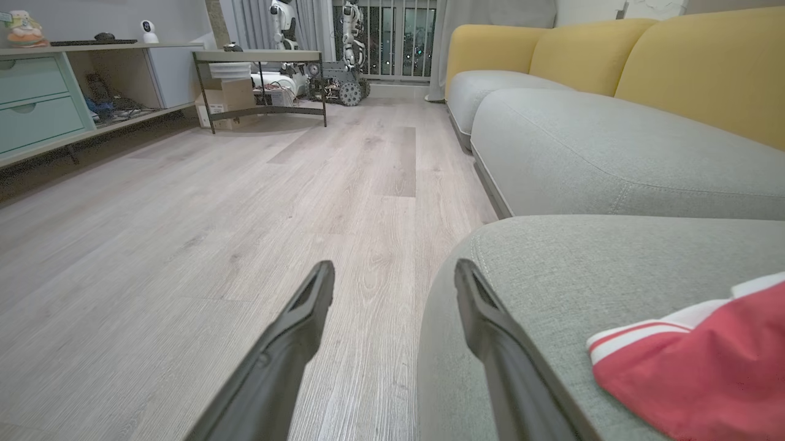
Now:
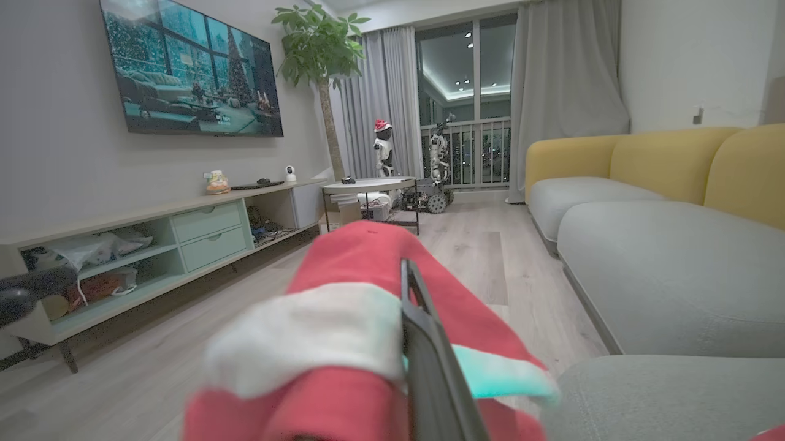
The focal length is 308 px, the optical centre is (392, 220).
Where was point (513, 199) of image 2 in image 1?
[433, 96]
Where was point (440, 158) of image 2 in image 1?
[354, 35]
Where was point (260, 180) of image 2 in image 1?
[99, 35]
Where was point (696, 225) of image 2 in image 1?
[610, 110]
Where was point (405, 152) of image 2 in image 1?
[312, 24]
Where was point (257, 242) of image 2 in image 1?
[102, 122]
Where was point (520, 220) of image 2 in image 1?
[438, 117]
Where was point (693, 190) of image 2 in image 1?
[606, 83]
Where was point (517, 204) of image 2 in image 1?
[437, 102]
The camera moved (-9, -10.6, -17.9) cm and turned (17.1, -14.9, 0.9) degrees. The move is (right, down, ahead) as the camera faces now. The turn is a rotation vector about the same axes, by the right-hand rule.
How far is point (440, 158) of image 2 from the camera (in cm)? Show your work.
In image 1: (354, 35)
Lens distortion: small
Without the rotation = (354, 35) rotated by (-17.1, 14.9, -0.9) degrees = (433, 144)
Parallax in y = 144 - 158 = -14 px
Pixels from centre = 144 - 220 = -76 px
Depth = (focal length * move down - pixels from centre * move ahead) / parallax = (308 * (-10.6) - (-76) * (-17.9)) / (-14) = (-3264.8 - 1360.4) / (-14) = -4625.2 / (-14) = 330.4 cm
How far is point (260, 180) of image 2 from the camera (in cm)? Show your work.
In image 1: (99, 35)
Lens distortion: too large to triangulate
Depth: about 226.5 cm
